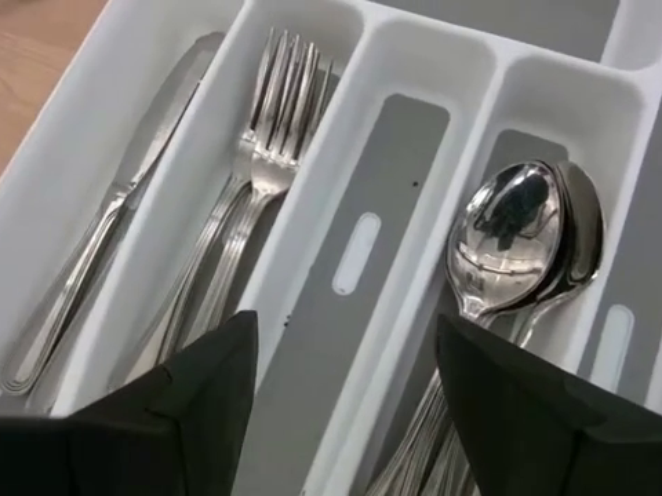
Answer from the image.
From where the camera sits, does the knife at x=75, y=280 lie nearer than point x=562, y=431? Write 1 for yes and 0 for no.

0

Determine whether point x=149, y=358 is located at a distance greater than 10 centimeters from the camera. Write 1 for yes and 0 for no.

1

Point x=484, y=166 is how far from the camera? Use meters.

Looks like 0.218 meters.

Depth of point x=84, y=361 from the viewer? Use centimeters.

Depth: 18.0 centimeters.

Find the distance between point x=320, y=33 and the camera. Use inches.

8.3 inches from the camera.

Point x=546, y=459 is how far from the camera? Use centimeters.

6.7 centimeters or so.

